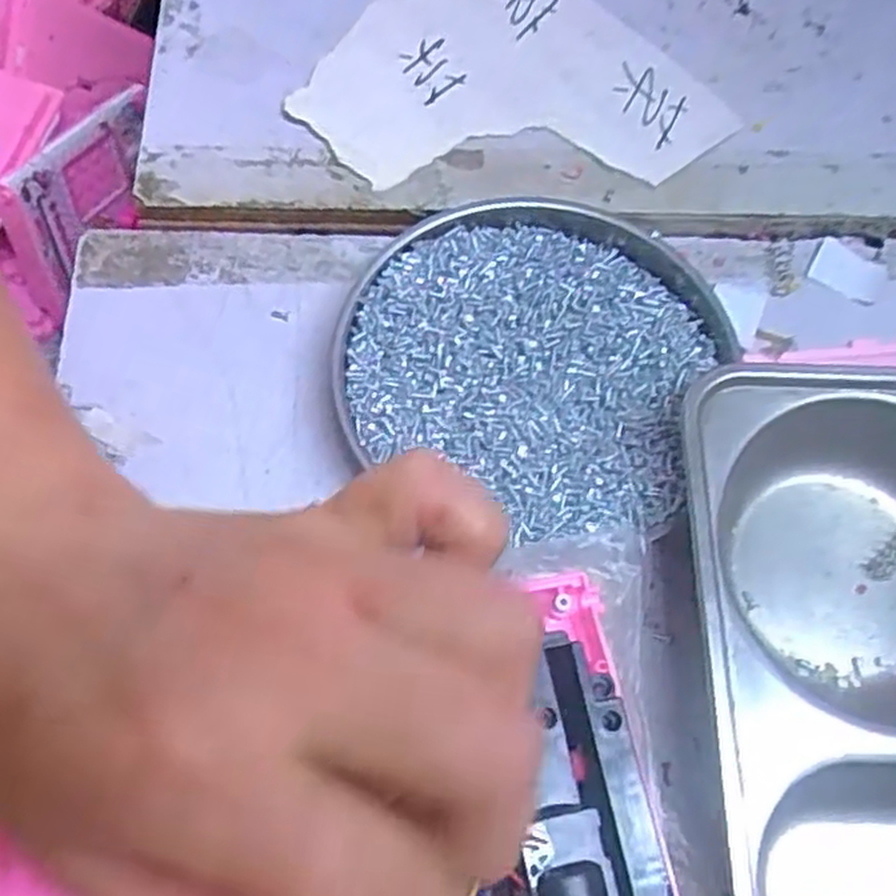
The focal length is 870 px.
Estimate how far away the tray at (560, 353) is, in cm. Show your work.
Edge pixels: (334, 353), (740, 353)
Real size ≈ 14.0 cm
Apparent size = 740 - 334 = 406 px
Distance = focal length · real size / apparent size = 870 · 14.0 / 406 = 30.0 cm
